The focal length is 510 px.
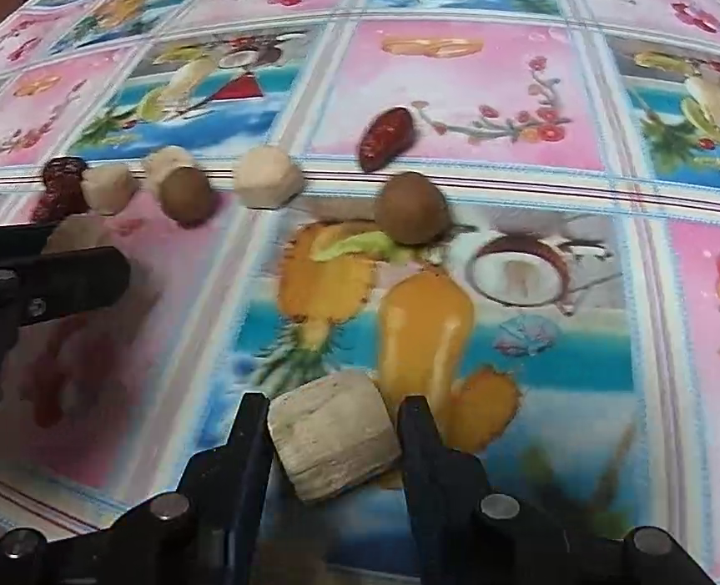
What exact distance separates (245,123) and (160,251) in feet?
0.27

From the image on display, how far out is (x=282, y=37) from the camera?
280 millimetres

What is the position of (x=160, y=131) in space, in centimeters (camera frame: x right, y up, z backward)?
(-10.0, 8.1, -23.7)

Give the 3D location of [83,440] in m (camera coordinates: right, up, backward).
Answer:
(-0.086, -0.047, -0.140)

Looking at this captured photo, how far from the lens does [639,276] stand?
0.503 ft

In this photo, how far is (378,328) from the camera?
15.4 cm

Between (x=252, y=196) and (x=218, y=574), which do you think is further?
(x=252, y=196)

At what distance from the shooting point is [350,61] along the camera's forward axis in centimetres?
25.2

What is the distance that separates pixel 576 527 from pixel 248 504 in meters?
0.08

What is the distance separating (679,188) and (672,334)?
7.1 centimetres

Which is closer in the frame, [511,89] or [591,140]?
[591,140]

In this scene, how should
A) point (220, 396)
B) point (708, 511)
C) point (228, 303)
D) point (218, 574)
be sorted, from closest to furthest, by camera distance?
1. point (218, 574)
2. point (708, 511)
3. point (220, 396)
4. point (228, 303)

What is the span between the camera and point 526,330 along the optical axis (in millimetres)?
148

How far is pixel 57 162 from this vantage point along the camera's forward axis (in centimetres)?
20.8

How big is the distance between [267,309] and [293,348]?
0.02 meters

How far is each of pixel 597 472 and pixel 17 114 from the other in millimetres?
389

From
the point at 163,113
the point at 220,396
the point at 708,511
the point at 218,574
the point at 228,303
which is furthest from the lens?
the point at 163,113

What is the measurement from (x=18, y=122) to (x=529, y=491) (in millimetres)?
361

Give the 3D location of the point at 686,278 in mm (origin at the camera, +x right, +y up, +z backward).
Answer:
(111, 4, -150)

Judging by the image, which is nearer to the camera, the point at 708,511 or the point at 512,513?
the point at 512,513

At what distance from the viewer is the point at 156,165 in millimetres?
197

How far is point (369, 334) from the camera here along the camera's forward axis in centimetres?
15.4

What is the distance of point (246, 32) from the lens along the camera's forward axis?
0.954 ft
